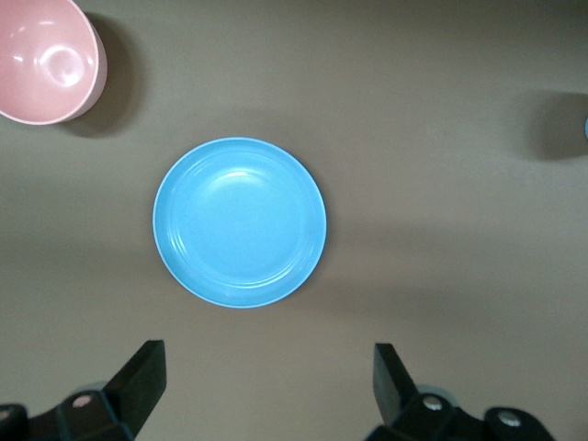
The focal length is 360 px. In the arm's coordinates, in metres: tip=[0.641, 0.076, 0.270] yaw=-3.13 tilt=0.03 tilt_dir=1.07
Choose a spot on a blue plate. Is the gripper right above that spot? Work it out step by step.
Blue plate: pixel (239, 223)
Where the gripper would land: (288, 240)
Offset right in the image ≈ -0.059 m
Offset up in the image ≈ 0.021 m
Image right, in the arm's axes = (cos(yaw), sin(yaw)) = (cos(-3.13), sin(-3.13)) = (-1.000, -0.012)
Image up, in the arm's axes = (-sin(yaw), cos(yaw)) = (0.012, -1.000)
Move = offset right × image right + offset up × image up = -0.059 × (-1.000, -0.012) + 0.021 × (0.012, -1.000) = (0.059, -0.020) m
Goal = tip + move = (0.641, 0.076) + (0.059, -0.020) = (0.700, 0.056) m
Length of the move = √(0.059² + (-0.020)²) = 0.062 m
Lined up (within 0.02 m)? 0.062 ≥ 0.02, so no
